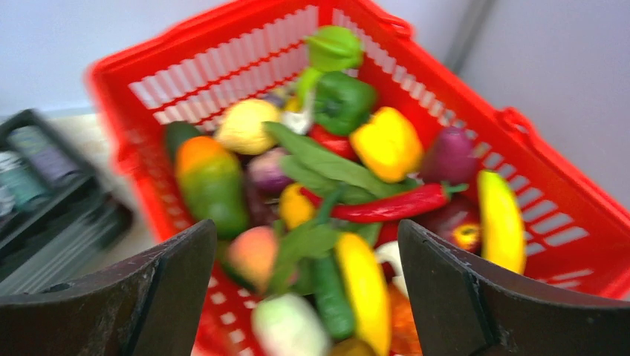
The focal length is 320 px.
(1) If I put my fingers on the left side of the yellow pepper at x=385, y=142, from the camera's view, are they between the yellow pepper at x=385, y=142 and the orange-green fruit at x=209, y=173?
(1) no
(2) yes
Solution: (2) yes
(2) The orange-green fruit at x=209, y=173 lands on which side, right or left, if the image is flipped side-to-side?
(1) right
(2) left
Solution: (1) right
